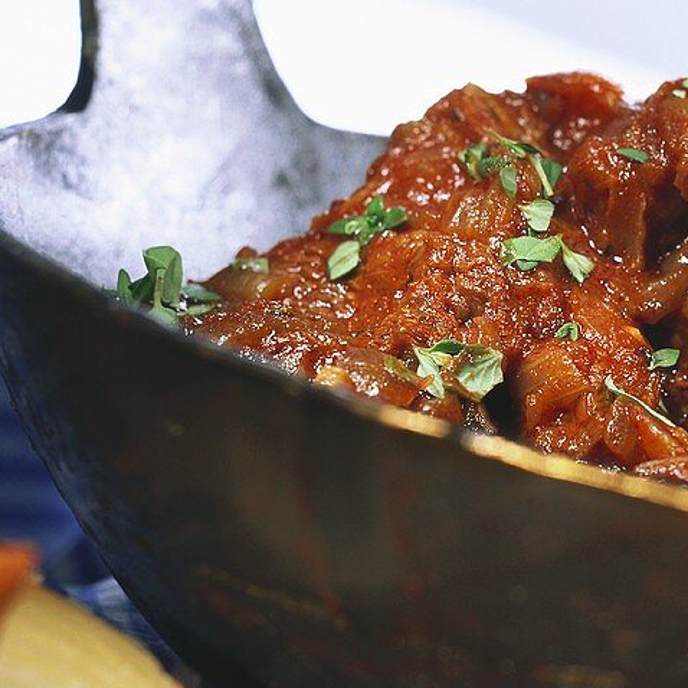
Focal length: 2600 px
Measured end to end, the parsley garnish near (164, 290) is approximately 2 centimetres.
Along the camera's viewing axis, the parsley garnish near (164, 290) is 49 centimetres out.
